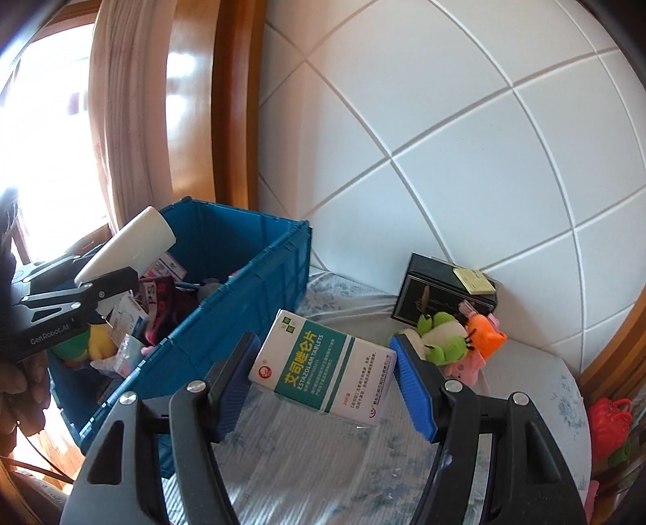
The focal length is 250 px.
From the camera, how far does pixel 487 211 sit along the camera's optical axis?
56.4 centimetres

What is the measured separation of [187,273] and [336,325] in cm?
47.8

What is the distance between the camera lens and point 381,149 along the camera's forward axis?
626 millimetres

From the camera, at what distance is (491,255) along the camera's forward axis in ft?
2.02

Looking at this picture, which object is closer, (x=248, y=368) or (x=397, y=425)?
(x=248, y=368)

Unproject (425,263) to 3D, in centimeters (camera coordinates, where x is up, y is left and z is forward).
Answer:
(2.8, -29.7, 67.4)

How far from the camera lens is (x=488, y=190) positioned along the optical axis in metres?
0.54

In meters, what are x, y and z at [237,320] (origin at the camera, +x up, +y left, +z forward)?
(-0.071, 0.128, 0.353)

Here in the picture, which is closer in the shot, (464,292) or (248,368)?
(248,368)

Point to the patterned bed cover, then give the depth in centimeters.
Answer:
[315,464], 38.9 centimeters

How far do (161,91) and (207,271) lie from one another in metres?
1.14

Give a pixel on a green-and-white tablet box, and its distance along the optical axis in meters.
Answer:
(323, 371), 0.096 meters

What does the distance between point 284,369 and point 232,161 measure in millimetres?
827

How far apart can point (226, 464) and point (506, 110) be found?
103.9 centimetres

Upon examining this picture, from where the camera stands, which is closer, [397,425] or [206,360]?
[206,360]

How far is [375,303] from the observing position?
2.600 feet

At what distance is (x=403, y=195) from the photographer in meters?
0.67

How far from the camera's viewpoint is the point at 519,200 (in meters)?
0.50

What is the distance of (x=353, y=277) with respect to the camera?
0.90 meters
